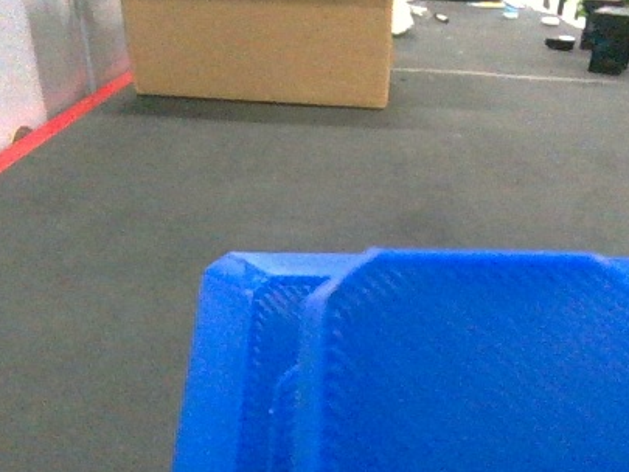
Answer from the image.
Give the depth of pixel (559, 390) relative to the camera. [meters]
about 0.07 m
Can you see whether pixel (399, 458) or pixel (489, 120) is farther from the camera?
pixel (489, 120)
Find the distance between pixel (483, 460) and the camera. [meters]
about 0.07 m
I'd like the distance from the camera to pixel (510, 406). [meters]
about 0.07 m
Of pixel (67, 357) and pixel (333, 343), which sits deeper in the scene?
pixel (67, 357)
